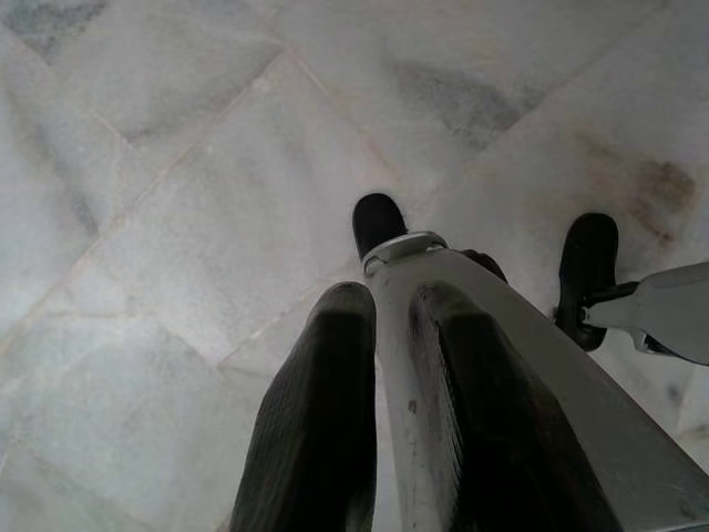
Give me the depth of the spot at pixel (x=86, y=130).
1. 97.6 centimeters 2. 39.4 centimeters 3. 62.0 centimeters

3

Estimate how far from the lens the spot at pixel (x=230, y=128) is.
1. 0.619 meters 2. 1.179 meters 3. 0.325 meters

1

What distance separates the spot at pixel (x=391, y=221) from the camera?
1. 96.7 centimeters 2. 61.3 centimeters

2

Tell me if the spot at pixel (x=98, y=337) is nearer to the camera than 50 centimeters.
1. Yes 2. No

2

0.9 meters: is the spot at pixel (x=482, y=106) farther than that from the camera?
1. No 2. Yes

1

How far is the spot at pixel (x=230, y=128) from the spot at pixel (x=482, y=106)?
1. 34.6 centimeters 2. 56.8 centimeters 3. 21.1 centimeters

1

